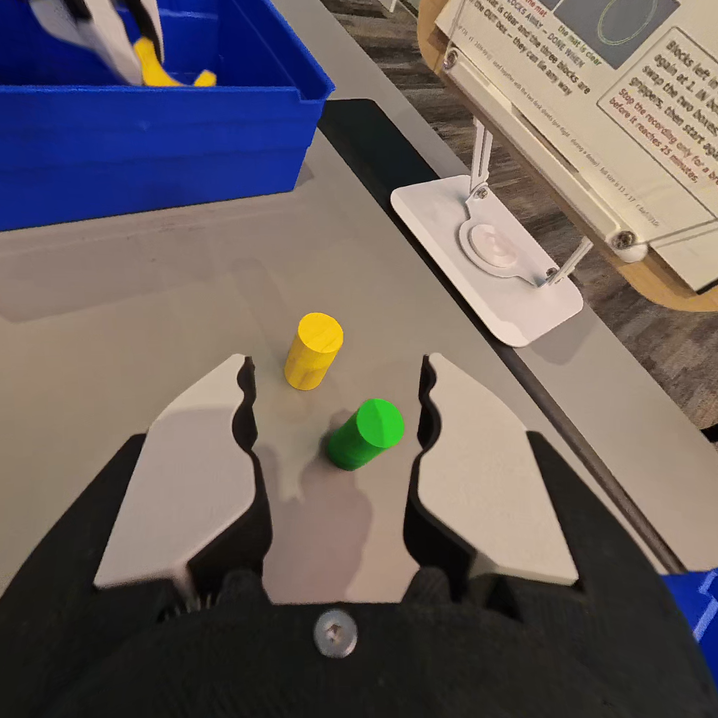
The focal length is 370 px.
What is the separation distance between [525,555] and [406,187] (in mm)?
444

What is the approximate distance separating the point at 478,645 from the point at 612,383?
439 mm

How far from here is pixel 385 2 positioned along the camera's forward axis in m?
2.73

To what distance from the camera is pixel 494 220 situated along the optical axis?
18.50 inches

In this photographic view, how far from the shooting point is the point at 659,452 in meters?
0.38

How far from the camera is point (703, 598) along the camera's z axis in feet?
0.62

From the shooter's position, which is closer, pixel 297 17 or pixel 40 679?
pixel 40 679

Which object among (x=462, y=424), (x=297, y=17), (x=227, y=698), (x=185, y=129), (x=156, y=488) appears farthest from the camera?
(x=297, y=17)

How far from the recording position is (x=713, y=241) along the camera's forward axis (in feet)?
0.79

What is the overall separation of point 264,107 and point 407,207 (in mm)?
193

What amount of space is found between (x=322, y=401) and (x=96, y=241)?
0.21m

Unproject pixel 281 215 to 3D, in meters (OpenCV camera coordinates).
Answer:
(-0.076, -0.138, 0.359)

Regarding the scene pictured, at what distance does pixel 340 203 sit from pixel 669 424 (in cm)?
41.9

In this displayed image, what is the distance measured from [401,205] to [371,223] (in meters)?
0.05

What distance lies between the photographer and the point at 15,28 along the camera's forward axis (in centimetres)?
31.0

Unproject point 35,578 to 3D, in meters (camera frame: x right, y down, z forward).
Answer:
(-0.053, 0.036, 0.056)

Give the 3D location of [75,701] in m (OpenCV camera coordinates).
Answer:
(-0.034, 0.041, 0.040)

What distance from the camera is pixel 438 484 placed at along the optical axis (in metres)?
0.08

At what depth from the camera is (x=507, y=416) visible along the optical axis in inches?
3.84

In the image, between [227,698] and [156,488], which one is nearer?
[227,698]

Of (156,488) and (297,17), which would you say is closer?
(156,488)

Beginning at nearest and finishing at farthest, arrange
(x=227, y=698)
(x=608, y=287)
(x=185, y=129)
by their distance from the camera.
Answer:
(x=227, y=698) < (x=185, y=129) < (x=608, y=287)

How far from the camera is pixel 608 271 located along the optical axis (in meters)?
1.98
